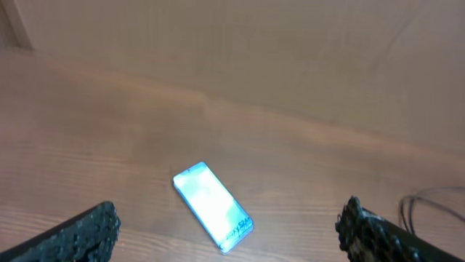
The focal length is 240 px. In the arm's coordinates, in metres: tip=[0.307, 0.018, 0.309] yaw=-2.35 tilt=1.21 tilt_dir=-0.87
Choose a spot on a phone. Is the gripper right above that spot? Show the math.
Phone: at (227, 222)
Spot straight below the gripper: below the picture
Gap right in the picture: about 0.065 m
Gap up in the picture: about 0.122 m
Picture right, in the arm's axes = (cos(yaw), sin(yaw)) = (cos(-2.35), sin(-2.35)) = (-0.703, -0.711)
Picture up, in the arm's axes = (-sin(yaw), cos(yaw)) = (0.711, -0.703)
Move = gap right * picture right + gap up * picture up = 0.065 * (-0.703, -0.711) + 0.122 * (0.711, -0.703) = (0.041, -0.132) m
Target = tip + move = (0.307, 0.018) + (0.041, -0.132) = (0.348, -0.114) m
Length of the move = sqrt(0.041^2 + (-0.132)^2) = 0.138 m
Lined up (within 0.02 m)? 0.138 >= 0.02, so no
